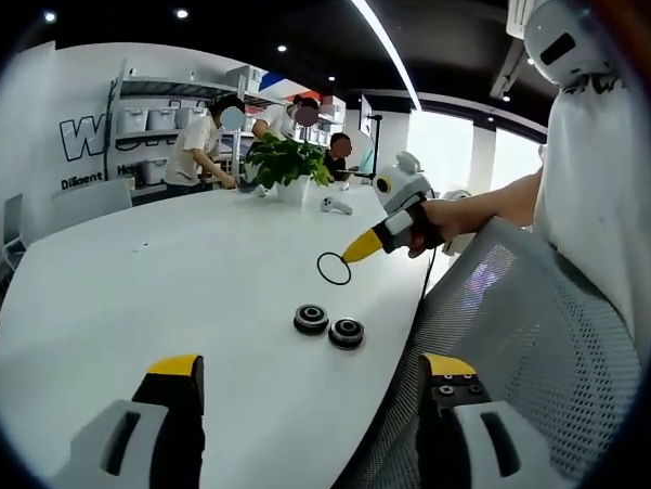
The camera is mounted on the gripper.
Relative to the camera, the spot at (248, 349) sits at a depth of 0.230 metres.
In the real scene, the spot at (252, 63) and the spot at (184, 352) are separated by 3.916 metres, point to point.
Measured from the camera, the spot at (148, 181) is 1.750 metres away.
A straight line from the spot at (474, 373) to the spot at (434, 227) would be 0.268 metres long.
